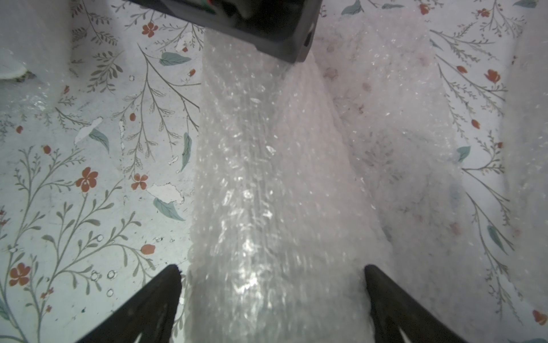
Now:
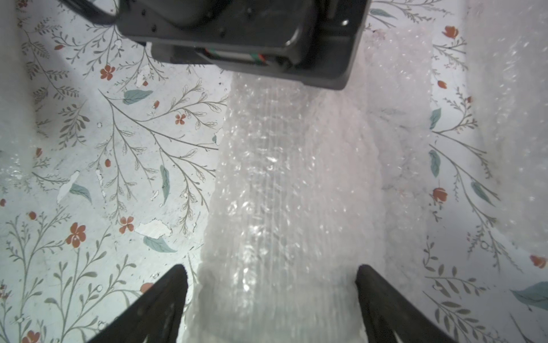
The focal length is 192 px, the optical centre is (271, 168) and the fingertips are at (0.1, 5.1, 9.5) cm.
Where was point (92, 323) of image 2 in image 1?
[86, 270]
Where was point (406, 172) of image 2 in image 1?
[424, 200]
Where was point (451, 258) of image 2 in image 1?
[455, 294]
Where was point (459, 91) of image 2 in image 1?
[492, 134]
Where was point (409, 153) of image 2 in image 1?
[433, 182]
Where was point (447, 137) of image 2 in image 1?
[472, 176]
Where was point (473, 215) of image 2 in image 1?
[485, 258]
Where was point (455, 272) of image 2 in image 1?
[456, 308]
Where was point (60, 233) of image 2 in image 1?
[71, 174]
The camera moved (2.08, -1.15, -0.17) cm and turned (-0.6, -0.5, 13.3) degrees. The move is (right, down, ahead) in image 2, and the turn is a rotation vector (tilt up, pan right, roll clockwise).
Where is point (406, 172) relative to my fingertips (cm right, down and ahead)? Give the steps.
In image 1: (424, 200)
Lens distortion: small
Corrected for the turn = (424, 200) rotated by (0.6, 0.5, -13.3) degrees = (430, 162)
Shift in x = 430 - 406 = 24 px
Pixels from centre = 430 - 271 = 159 px
Depth = (focal length * move right - pixels from centre * move ahead) / shift = (192 * 2.08 - 159 * (-0.17)) / 24 = (399.36 - (-27.03)) / 24 = 426.39 / 24 = 17.8 cm
Right of the camera = (x - centre x) * depth / focal length = (406 - 271) * 17.8 / 192 = 12.5 cm
Down from the camera = (y - centre y) * depth / focal length = (172 - 168) * 17.8 / 192 = 0.4 cm
From the fingertips = (right, down, depth) - fingertips = (12.5, 0.4, 17.8) - (0.1, 5.1, 9.5) = (12.4, -4.7, 8.3) cm
Is that point where the fingertips would close? no
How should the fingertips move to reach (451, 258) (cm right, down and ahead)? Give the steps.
In image 1: (455, 294)
Lens distortion: small
Corrected for the turn = (455, 294) rotated by (0.6, 0.5, -13.3) degrees = (481, 246)
Shift in x = 481 - 451 = 30 px
Pixels from centre = 481 - 271 = 210 px
Depth = (focal length * move right - pixels from centre * move ahead) / shift = (192 * 2.08 - 210 * (-0.17)) / 30 = (399.36 - (-35.7)) / 30 = 435.06 / 30 = 14.5 cm
Right of the camera ~ 13.6 cm
Down from the camera ~ 6.4 cm
From the fingertips = (right, down, depth) - fingertips = (13.6, 6.4, 14.5) - (0.1, 5.1, 9.5) = (13.5, 1.3, 5.0) cm
Is that point where the fingertips would close? no
